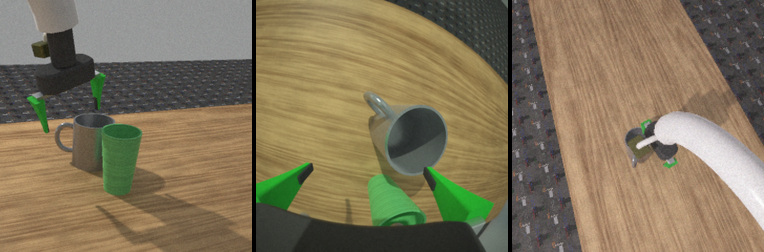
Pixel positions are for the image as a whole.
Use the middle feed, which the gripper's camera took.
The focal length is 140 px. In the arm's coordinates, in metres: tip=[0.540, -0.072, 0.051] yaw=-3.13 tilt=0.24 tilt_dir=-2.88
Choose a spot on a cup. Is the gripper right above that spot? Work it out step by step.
Cup: pixel (391, 203)
Where the gripper would land: (356, 140)
Error right in the image ≈ 0.031 m
Error up in the image ≈ -0.056 m
Image right, in the arm's axes = (cos(yaw), sin(yaw)) = (cos(-3.13), sin(-3.13)) = (-1.000, -0.012)
Image up, in the arm's axes = (-sin(yaw), cos(yaw)) = (0.012, -1.000)
Move = error right × image right + error up × image up = 0.031 × (-1.000, -0.012) + (-0.056) × (0.012, -1.000) = (-0.032, 0.056) m
Goal = tip + move = (0.540, -0.072) + (-0.032, 0.056) = (0.508, -0.016) m
Length of the move = √((-0.032)² + 0.056²) = 0.064 m
Lined up (within 0.02 m)? 0.064 ≥ 0.02, so no
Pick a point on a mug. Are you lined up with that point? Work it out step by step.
Mug: pixel (407, 134)
Where the gripper would land: (356, 140)
Error right in the image ≈ 0.086 m
Error up in the image ≈ 0.008 m
Image right, in the arm's axes = (cos(yaw), sin(yaw)) = (cos(-3.13), sin(-3.13)) = (-1.000, -0.012)
Image up, in the arm's axes = (-sin(yaw), cos(yaw)) = (0.012, -1.000)
Move = error right × image right + error up × image up = 0.086 × (-1.000, -0.012) + 0.008 × (0.012, -1.000) = (-0.086, -0.009) m
Goal = tip + move = (0.540, -0.072) + (-0.086, -0.009) = (0.454, -0.081) m
Length of the move = √((-0.086)² + (-0.009)²) = 0.086 m
Lined up (within 0.02 m)? 0.086 ≥ 0.02, so no
